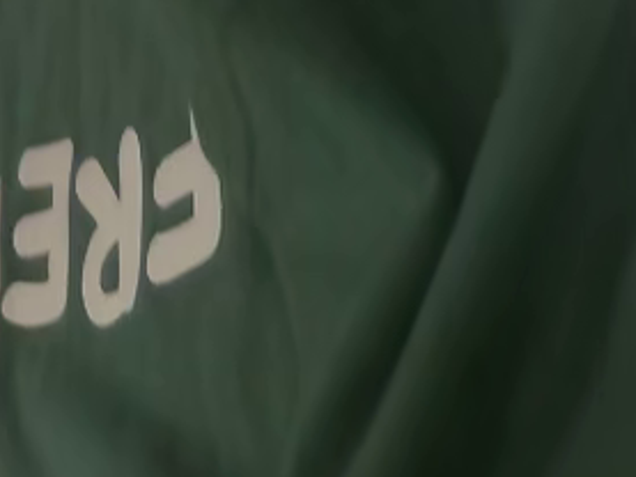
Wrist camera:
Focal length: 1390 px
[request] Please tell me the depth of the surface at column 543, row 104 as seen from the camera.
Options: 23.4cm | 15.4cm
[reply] 23.4cm
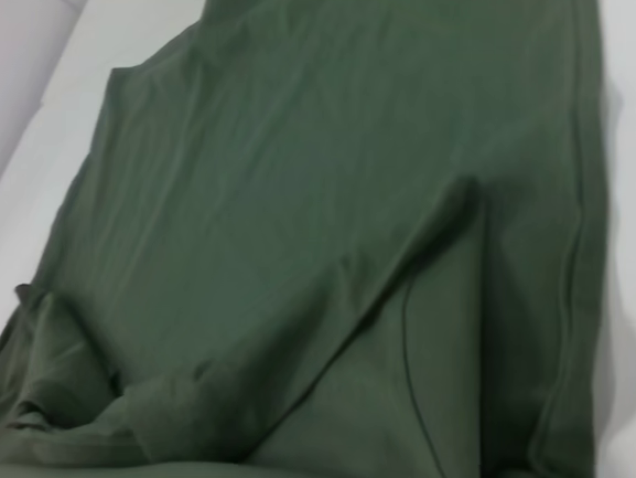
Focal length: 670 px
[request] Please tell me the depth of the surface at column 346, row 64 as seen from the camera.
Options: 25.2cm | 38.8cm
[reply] 38.8cm
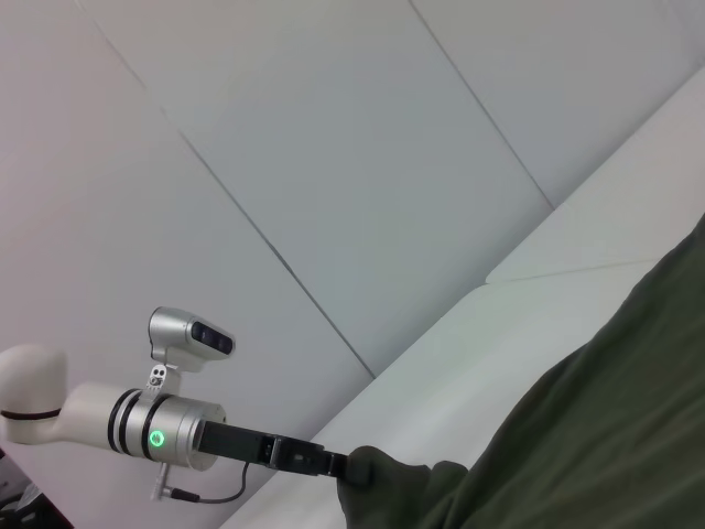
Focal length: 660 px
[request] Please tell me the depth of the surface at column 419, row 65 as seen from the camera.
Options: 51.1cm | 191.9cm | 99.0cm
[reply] 99.0cm
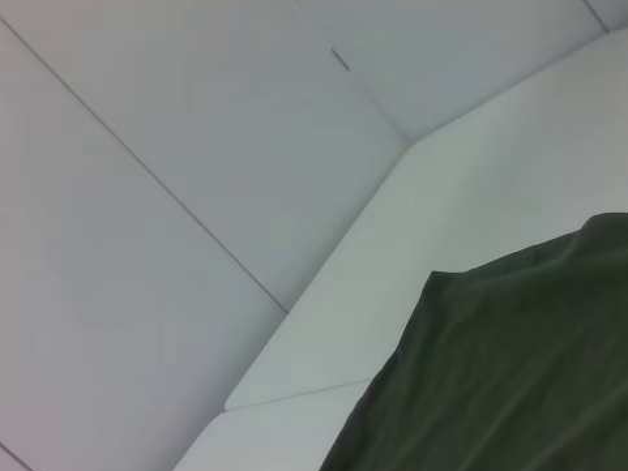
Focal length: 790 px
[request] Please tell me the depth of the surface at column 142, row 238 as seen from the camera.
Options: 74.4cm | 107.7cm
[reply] 107.7cm
